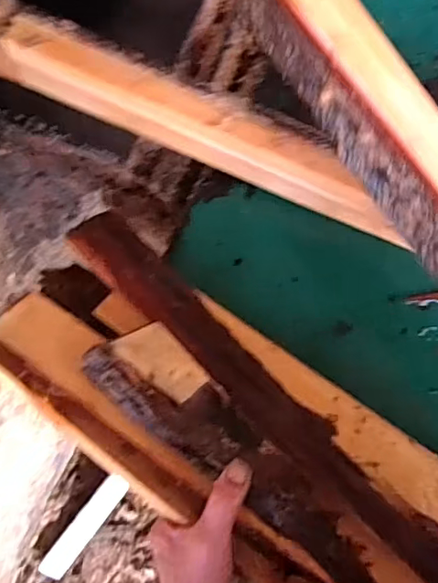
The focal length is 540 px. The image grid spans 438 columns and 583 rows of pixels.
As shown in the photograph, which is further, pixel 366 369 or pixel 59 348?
pixel 366 369

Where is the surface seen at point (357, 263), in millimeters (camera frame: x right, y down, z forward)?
(132, -27, 510)

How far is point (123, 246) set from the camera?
1.644ft

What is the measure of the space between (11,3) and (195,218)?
257 mm

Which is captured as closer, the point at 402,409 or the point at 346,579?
the point at 346,579

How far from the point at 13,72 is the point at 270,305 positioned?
0.34 meters

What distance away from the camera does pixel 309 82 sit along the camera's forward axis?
1.161 ft

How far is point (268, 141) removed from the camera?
0.46 metres

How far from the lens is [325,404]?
47.2 centimetres

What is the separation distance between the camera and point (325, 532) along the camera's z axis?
0.43 metres

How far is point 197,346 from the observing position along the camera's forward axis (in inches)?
18.56

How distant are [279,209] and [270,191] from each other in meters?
0.02

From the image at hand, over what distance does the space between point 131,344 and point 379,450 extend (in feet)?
0.74

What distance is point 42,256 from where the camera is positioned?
0.77 meters

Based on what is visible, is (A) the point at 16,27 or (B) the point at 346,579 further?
(A) the point at 16,27

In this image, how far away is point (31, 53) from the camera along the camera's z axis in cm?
48.6

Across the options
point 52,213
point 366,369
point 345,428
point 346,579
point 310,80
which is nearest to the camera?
point 310,80

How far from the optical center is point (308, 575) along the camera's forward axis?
423 mm

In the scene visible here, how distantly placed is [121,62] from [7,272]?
1.114ft

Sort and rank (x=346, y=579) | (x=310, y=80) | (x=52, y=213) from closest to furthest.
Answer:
1. (x=310, y=80)
2. (x=346, y=579)
3. (x=52, y=213)

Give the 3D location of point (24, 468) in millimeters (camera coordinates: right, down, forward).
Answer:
(-338, 306, 994)

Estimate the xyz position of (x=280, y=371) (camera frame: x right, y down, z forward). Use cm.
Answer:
(5.4, 6.9, 48.2)

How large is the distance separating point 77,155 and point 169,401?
10.66 inches
